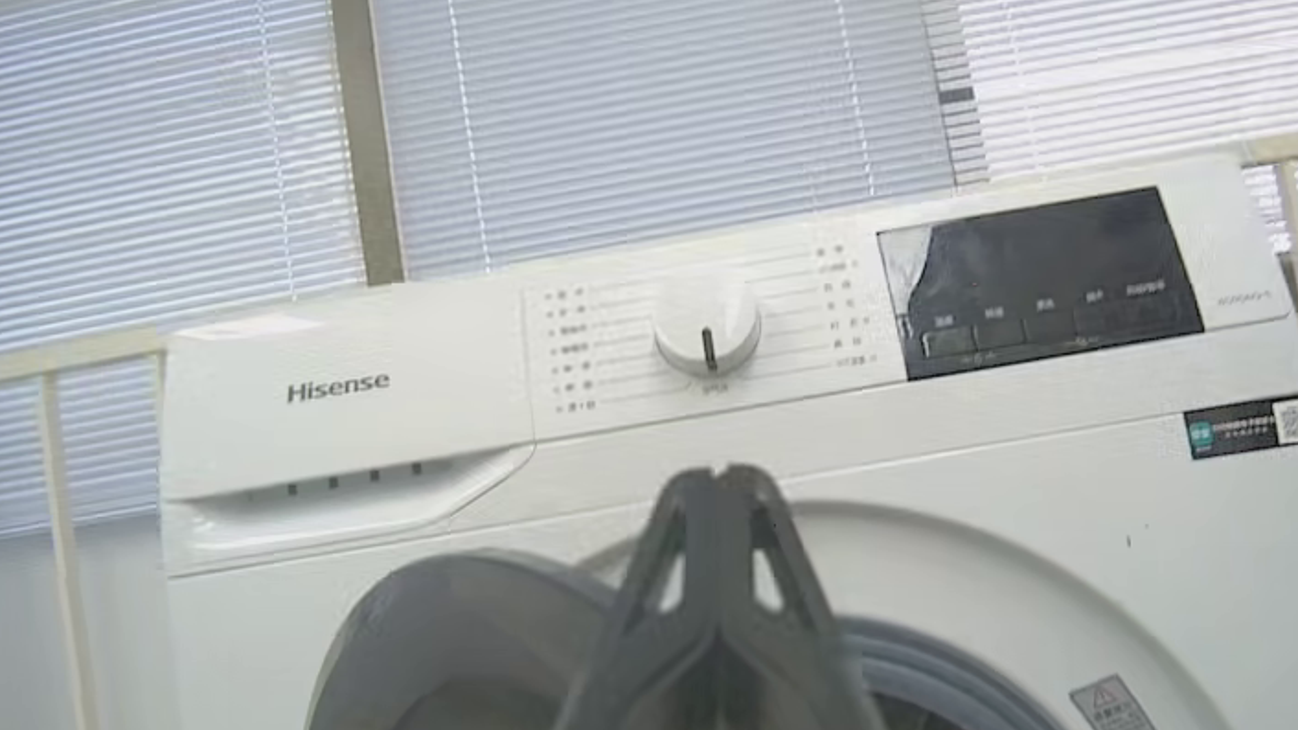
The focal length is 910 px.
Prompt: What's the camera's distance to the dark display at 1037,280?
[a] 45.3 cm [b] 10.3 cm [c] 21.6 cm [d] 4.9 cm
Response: a

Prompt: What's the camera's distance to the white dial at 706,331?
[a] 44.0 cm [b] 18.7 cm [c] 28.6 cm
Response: a

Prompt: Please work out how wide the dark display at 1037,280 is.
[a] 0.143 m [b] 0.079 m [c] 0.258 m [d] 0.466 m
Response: b

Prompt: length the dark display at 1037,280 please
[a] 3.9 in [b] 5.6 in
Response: b

